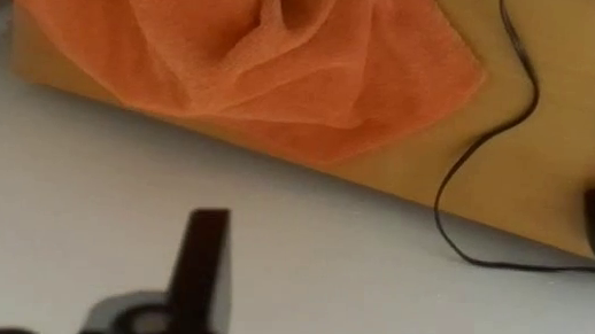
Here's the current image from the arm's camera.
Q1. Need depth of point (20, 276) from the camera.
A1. Estimated at 56.3 centimeters.

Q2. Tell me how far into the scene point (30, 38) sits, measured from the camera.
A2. The depth is 65.5 centimeters.

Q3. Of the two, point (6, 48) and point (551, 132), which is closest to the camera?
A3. It's point (551, 132).

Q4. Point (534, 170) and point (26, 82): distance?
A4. Somewhere around 42.0 centimeters.

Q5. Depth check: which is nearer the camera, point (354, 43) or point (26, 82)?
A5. Point (354, 43), by the look of it.

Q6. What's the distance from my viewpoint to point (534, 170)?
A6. 62.5 centimeters, roughly.

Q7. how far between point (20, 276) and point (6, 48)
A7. That's roughly 25.3 centimeters.

